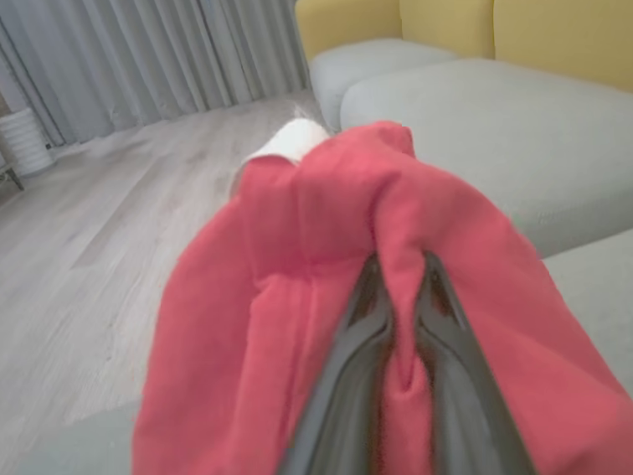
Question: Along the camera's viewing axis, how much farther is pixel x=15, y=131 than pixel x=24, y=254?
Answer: About 0.92 m further away.

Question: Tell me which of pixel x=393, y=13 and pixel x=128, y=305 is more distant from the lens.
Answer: I'd go with pixel x=393, y=13.

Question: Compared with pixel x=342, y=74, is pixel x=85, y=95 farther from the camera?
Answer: Yes.

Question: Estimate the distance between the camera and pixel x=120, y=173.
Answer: It's 2.36 m away.

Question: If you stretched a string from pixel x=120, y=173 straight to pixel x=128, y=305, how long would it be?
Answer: It comes to 1.36 m.

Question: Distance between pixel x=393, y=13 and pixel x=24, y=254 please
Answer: ~2.14 m

